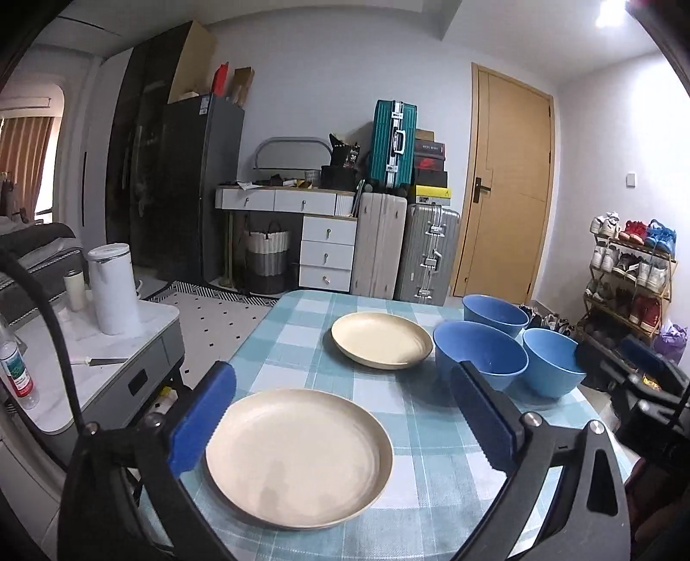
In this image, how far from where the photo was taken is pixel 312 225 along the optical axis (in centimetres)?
161.6

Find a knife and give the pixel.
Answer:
[103,360]

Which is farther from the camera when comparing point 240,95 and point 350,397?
point 240,95

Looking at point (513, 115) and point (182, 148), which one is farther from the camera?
point (513, 115)

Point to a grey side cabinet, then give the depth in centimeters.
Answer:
(129, 370), 43.4 centimeters

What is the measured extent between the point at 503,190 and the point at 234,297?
2.272 metres

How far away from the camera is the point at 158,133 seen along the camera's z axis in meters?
1.427

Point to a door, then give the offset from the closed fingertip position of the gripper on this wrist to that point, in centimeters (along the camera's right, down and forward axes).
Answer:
(509, 185), offset (142.4, -90.0, 169.7)

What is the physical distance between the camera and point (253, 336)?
0.474 m

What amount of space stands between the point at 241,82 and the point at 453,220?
205.3 cm

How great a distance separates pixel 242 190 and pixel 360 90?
48.56 inches

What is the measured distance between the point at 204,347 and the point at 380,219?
1201 millimetres

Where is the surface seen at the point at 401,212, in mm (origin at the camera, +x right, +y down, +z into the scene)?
(354, -449, 1534)

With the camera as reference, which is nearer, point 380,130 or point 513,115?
point 380,130

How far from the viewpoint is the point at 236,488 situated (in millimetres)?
186

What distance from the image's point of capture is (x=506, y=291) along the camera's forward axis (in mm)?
2133

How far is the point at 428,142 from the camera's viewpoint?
155.8 cm

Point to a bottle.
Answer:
[17,370]

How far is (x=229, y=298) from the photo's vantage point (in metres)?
1.635

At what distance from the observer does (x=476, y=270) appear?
2.095 metres

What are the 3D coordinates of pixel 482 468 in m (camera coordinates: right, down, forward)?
(0.169, 0.221, 0.233)

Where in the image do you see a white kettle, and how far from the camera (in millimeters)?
[114,289], 477 millimeters

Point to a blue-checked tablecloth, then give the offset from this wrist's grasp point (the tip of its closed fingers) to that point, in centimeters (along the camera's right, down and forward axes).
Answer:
[301,327], offset (-8.4, 4.9, 40.5)
